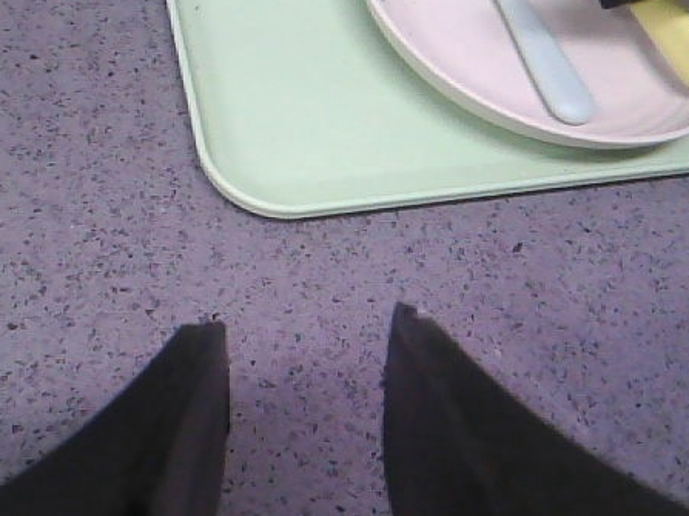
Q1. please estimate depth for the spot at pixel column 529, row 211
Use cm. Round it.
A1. I'd estimate 32 centimetres.

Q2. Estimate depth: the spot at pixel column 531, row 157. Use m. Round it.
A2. Depth: 0.34 metres.

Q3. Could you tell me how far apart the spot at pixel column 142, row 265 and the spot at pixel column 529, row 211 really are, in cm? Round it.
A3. About 16 centimetres apart.

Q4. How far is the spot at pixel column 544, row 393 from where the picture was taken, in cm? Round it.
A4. The spot at pixel column 544, row 393 sits about 29 centimetres away.

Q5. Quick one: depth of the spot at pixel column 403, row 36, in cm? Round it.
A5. About 35 centimetres.

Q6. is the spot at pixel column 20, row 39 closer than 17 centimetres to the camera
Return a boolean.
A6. False

